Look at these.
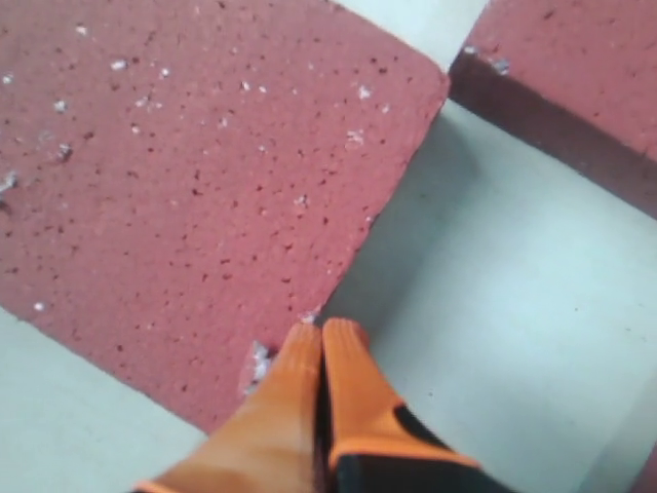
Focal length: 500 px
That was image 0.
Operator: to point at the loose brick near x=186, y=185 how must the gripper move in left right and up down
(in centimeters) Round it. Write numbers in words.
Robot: Four centimetres to the left, three centimetres up.
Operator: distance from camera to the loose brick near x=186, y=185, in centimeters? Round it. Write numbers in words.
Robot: Fourteen centimetres.
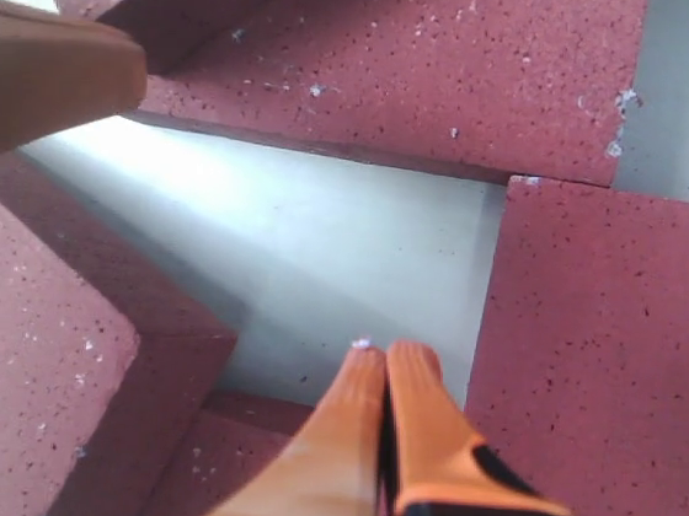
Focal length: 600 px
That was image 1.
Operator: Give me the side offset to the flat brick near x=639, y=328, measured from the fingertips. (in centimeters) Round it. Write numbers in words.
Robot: Nine centimetres to the right.
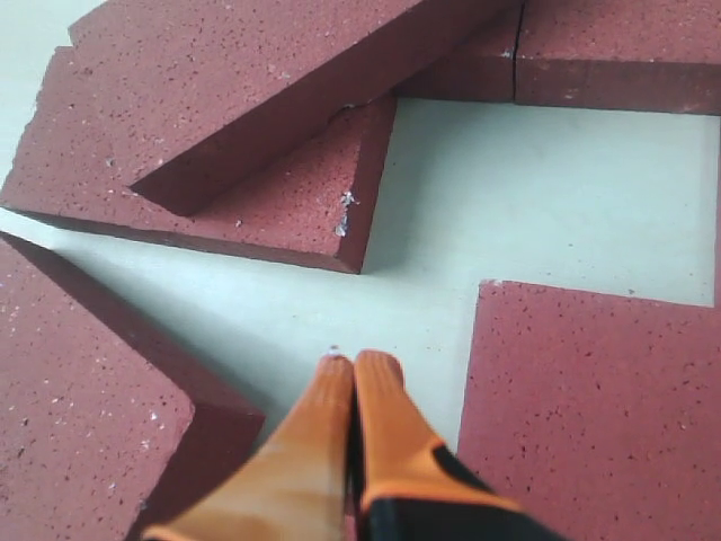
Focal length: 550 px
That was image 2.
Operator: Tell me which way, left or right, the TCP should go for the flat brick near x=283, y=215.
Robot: Left.
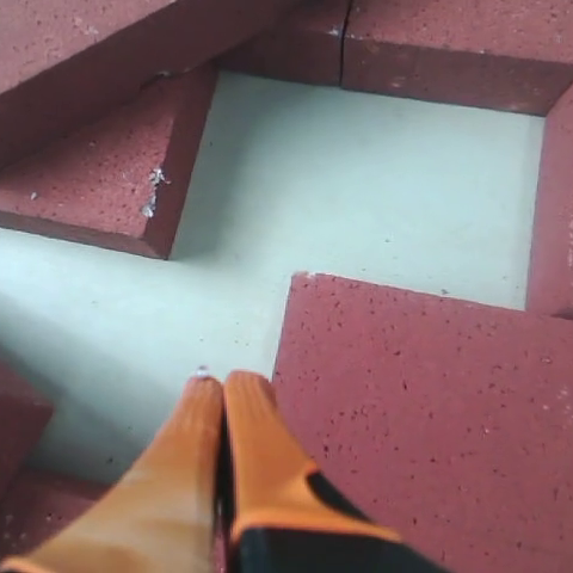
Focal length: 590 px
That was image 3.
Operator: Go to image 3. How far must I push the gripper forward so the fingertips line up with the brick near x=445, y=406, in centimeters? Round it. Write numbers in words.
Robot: Eleven centimetres.
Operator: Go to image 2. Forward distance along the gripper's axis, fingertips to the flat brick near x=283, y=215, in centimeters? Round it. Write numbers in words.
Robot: Nineteen centimetres.
